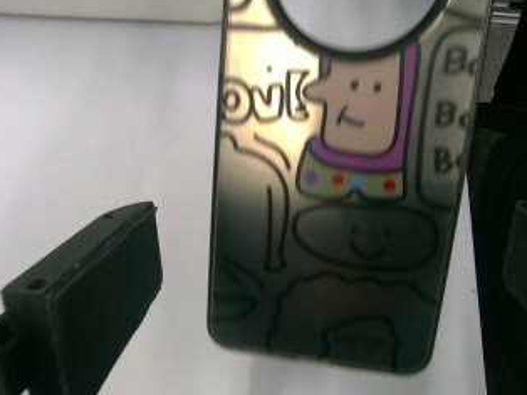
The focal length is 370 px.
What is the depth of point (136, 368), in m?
0.171
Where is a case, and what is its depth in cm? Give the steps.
Location: (349, 200)
Edges: (215, 168), (462, 184)
Apparent size = sqrt((462 - 215)**2 + (184 - 168)**2) = 248 px
Actual size ~ 7.8 cm
Depth = focal length * actual size / apparent size = 370 * 7.8 / 248 = 11.6 cm
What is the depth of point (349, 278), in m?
0.123
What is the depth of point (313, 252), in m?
0.122
